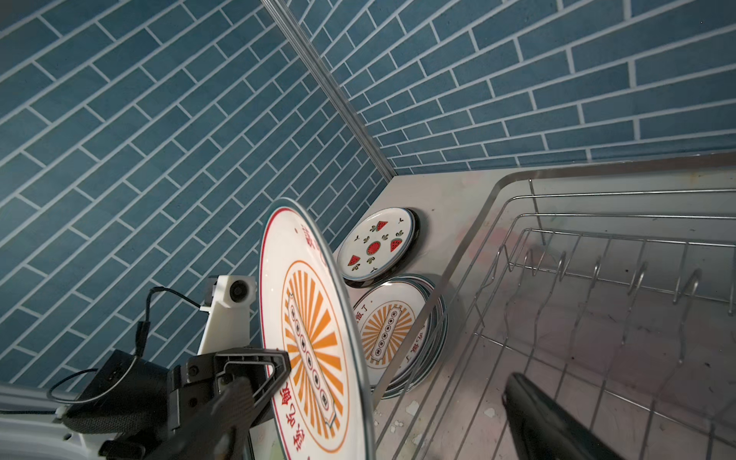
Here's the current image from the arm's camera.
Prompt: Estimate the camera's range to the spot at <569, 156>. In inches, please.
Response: It's roughly 18.9 inches from the lens.

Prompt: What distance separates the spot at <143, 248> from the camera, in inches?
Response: It's about 23.1 inches away.

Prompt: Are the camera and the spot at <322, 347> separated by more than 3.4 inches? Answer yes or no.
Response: Yes.

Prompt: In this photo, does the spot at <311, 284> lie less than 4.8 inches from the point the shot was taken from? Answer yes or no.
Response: No.

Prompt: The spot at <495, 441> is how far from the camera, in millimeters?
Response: Depth: 278 millimeters.

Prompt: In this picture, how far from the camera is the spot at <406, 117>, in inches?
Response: About 26.6 inches.

